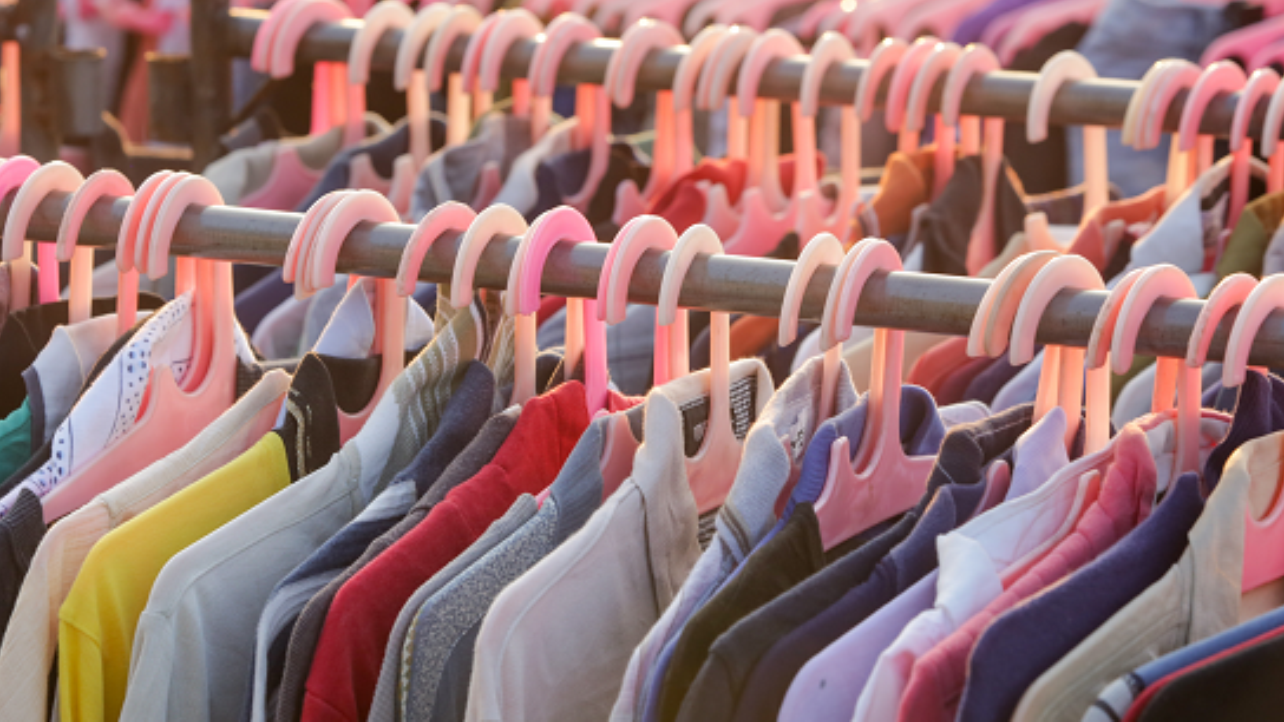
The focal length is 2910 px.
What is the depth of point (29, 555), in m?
1.65
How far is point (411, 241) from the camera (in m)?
1.68
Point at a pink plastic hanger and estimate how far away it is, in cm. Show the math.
Location: (164, 390)
Edge pixels: (60, 517), (211, 185)
Size in the image = sqrt((211 - 60)**2 + (517 - 185)**2) = 365 px
Actual size ~ 22.0 cm
Distance from the camera = focal length * actual size / size in the image = 2910 * 22.0 / 365 = 175.4 cm
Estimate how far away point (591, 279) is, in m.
1.66
